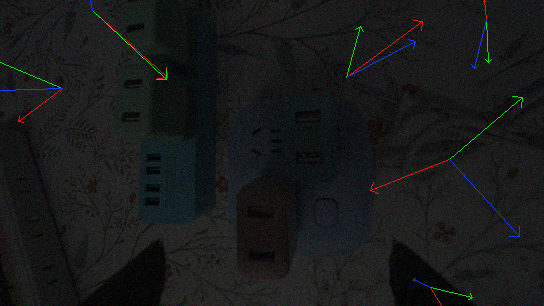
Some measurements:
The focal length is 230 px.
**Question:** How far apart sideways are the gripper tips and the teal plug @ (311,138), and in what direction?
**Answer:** 0.7 inches to the right.

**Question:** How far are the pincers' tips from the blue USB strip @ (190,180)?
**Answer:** Approx. 3.8 inches.

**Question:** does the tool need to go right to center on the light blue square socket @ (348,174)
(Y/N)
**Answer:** Y.

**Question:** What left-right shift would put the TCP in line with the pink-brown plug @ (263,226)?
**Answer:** 0.2 inches to the left.

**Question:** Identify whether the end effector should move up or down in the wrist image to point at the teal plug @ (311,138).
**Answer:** Up.

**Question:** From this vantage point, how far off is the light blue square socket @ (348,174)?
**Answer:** Approx. 5.7 inches.

